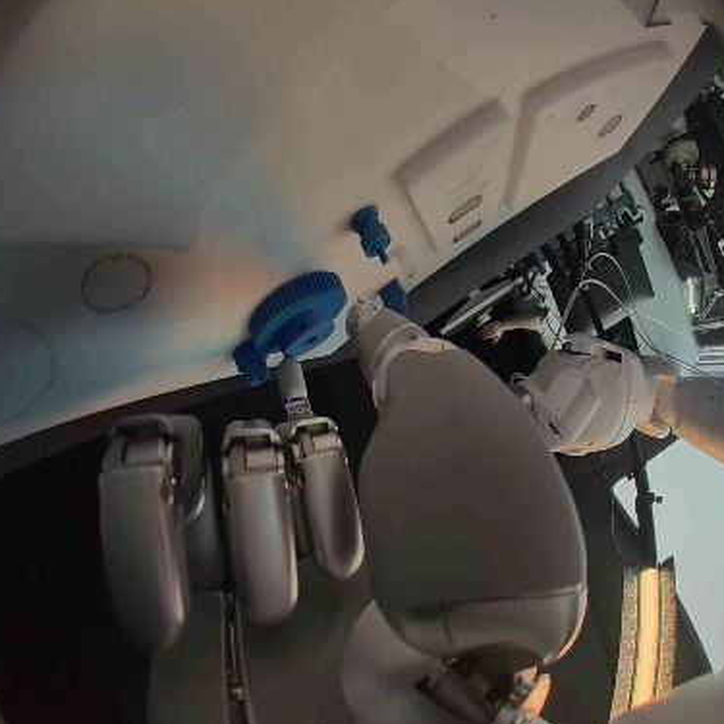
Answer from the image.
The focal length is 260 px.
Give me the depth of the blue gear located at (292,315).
14.3 cm
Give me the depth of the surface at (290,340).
14.8 cm
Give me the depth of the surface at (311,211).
9.8 cm
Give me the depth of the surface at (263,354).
16.4 cm
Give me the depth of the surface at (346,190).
9.7 cm
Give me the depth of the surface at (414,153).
9.5 cm
